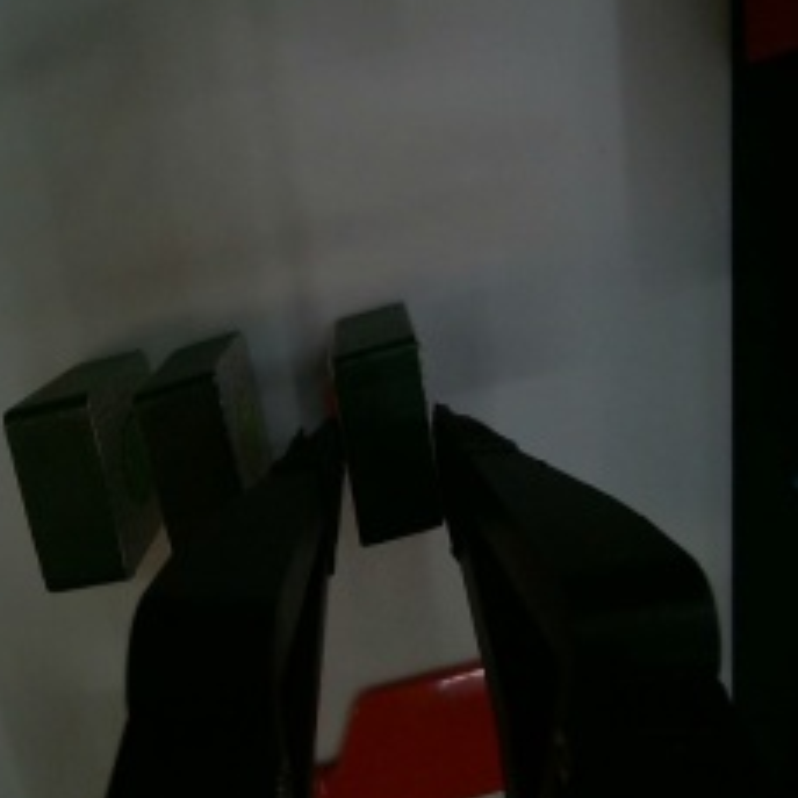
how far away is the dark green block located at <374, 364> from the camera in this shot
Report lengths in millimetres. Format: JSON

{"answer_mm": 130}

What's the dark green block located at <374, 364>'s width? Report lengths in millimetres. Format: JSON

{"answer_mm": 21}

